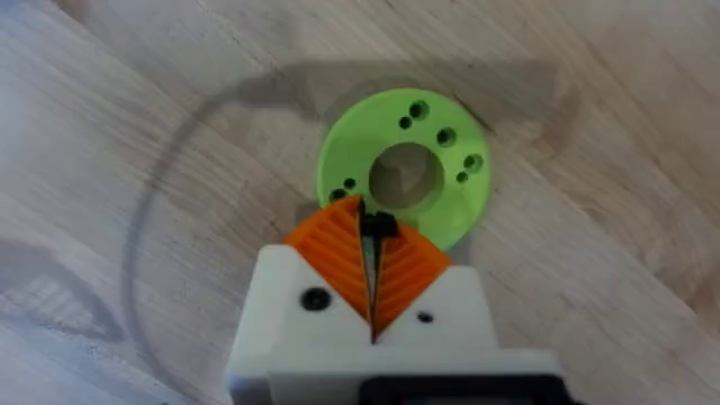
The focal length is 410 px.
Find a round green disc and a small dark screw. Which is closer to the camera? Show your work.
Round green disc: at (403, 116), depth ≈ 19.8 cm
Small dark screw: at (316, 298), depth ≈ 14.8 cm
Depths: 14.8 < 19.8
Closer: small dark screw
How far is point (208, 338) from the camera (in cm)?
23.2
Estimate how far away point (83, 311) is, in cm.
22.2
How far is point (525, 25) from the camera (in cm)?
21.1
